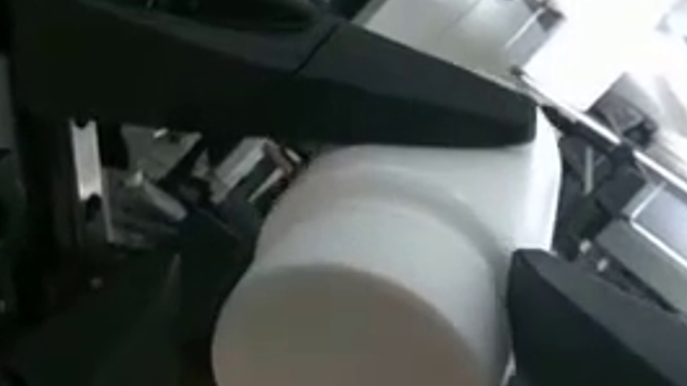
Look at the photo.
Query: Find the depth of point (524,143). I need it in cm.
Result: 12.1 cm
Query: Judging by depth only, is point (327,224) nearer to the viewer than point (42,262)?
Result: yes
Query: Tell me how far it is between point (252,296) and point (462,286). I need it in cm.
Result: 2.4 cm
Query: Would you say point (252,296) lies more than 20 cm from where the camera is?
Result: no
Query: What is the depth value of point (462,286) in cm?
Result: 9.8 cm
Query: Taking 20 cm as the threshold, is point (514,244) beyond it from the camera?
Result: no
